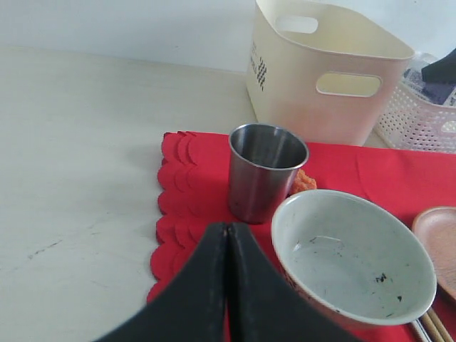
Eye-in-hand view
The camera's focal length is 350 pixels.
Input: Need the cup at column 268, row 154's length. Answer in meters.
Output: roughly 0.094 m
